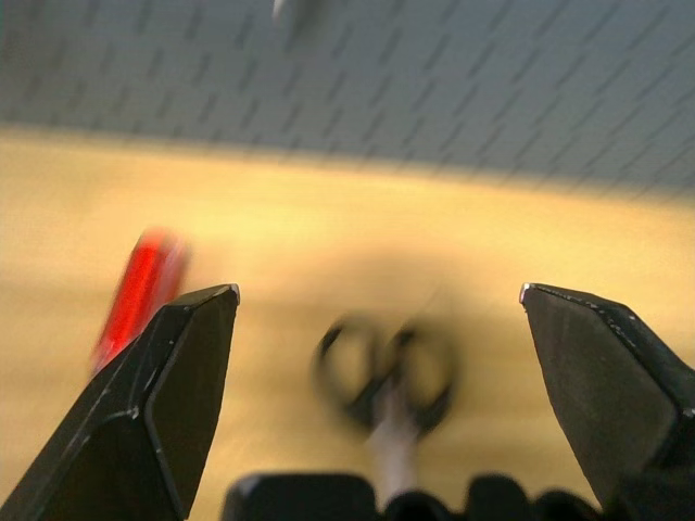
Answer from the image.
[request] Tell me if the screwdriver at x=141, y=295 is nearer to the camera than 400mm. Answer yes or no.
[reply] yes
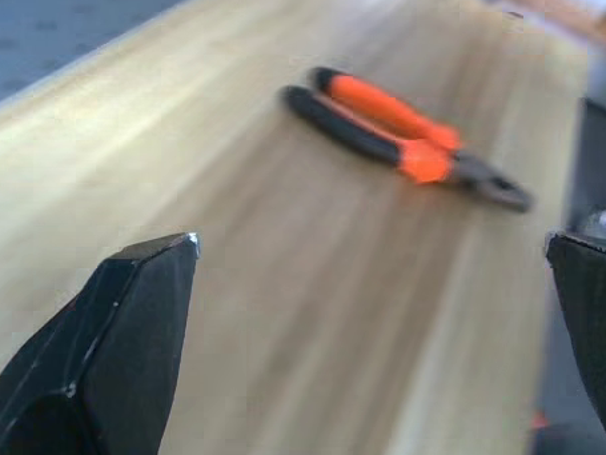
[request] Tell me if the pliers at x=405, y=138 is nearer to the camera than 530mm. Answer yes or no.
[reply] yes
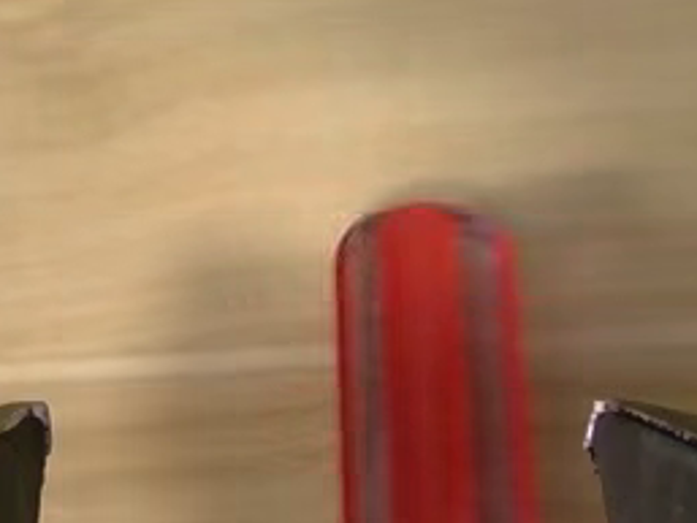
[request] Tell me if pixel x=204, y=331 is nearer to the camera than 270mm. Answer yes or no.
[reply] yes
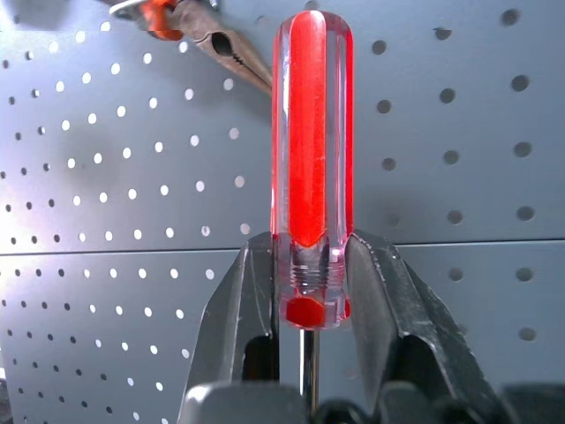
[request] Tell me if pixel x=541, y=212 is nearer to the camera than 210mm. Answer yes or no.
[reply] yes
